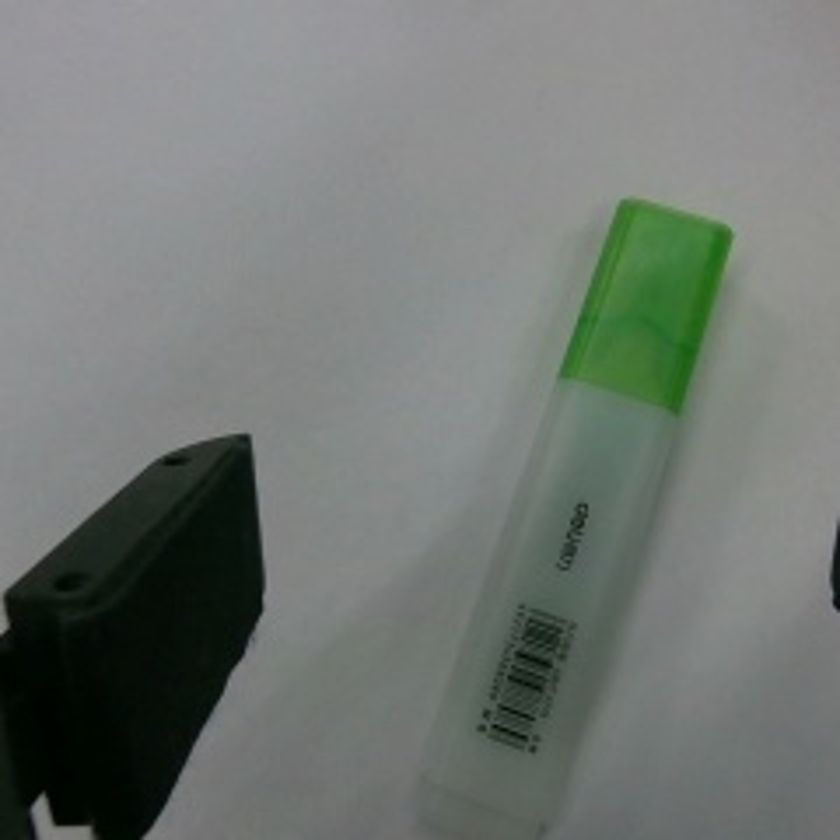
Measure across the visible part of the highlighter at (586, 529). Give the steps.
True size ≈ 2.5 cm
Edges: (513, 504), (642, 548)
Size in the image = √((642 − 513)² + (548 − 504)²) = 136 px
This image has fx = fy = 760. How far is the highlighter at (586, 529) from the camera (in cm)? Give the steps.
Depth = focal length × true size / size in the image = 760 × 2.5 / 136 = 14.0 cm
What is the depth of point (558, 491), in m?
0.138
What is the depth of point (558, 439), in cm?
14.0
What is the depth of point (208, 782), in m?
0.139
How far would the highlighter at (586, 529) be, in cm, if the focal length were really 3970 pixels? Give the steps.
Depth = focal length × true size / size in the image = 3970 × 2.5 / 136 = 73.0 cm
